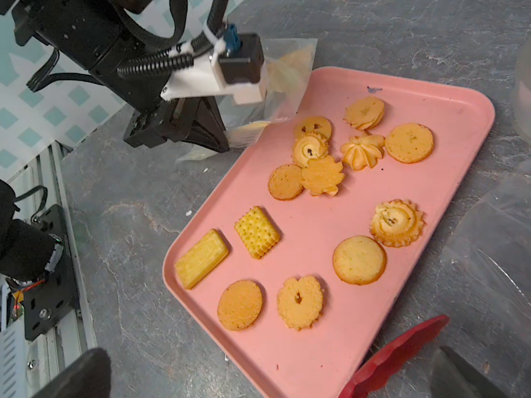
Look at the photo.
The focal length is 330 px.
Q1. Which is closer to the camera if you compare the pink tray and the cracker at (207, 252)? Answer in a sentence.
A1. The pink tray and the cracker at (207, 252) differ in depth, and the closer of them is the pink tray.

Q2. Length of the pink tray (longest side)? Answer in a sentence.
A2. Taking its longest dimension, the pink tray measures about 30.9 cm.

